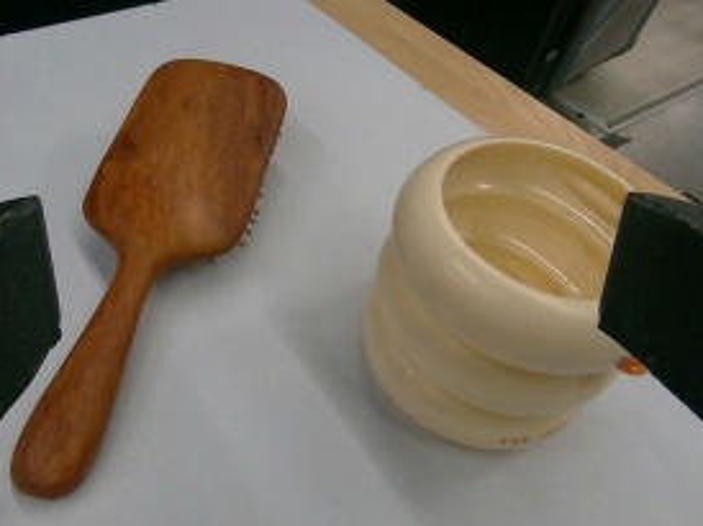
closer to viewer the brush handle @ (x=57, y=447) vs the wooden hairbrush @ (x=178, y=180): The brush handle
longest side of the brush handle @ (x=57, y=447): 9.9cm
required jaw opening for the brush handle @ (x=57, y=447): 2.4cm
